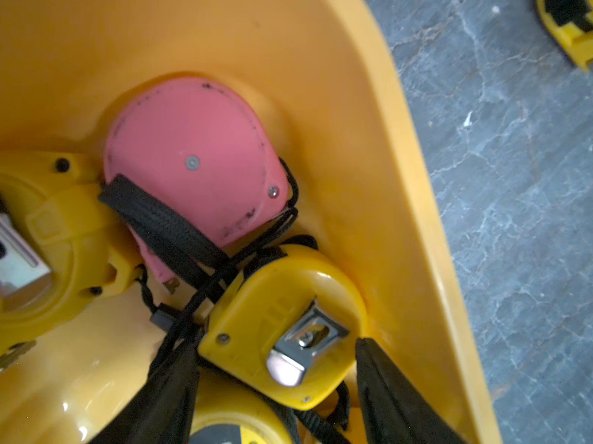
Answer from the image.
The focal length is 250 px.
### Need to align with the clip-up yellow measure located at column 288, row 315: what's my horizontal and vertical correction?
Right: 0.006 meters and up: 0.018 meters

